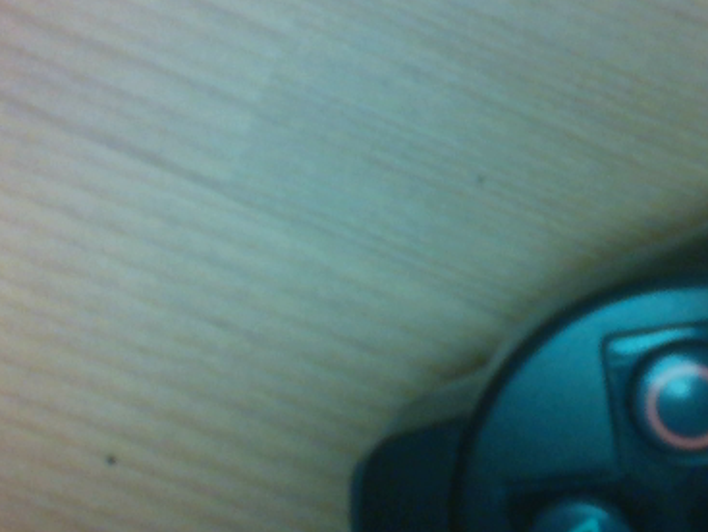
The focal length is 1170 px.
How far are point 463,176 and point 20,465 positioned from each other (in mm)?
61

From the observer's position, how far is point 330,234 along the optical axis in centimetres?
13.5

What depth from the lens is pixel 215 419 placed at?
0.449 feet

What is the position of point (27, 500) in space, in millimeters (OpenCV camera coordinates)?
(-37, 27, 139)

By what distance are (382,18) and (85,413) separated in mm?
57

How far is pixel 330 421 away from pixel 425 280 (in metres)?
0.02

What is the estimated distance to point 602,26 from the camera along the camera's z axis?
0.13 metres

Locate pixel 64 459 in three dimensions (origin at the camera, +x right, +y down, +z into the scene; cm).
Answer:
(-3.3, 2.2, 13.8)

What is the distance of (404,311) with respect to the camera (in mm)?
135

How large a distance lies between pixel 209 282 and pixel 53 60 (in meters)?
0.03

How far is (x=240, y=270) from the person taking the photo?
5.34 inches

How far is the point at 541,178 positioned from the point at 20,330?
62mm

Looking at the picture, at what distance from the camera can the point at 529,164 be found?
5.21 inches

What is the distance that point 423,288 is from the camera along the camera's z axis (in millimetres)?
134

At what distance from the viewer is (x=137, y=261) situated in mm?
136

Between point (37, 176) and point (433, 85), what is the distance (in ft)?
0.15

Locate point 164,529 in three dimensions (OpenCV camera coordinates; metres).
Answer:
(-0.022, 0.031, 0.138)

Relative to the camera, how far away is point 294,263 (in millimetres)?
135
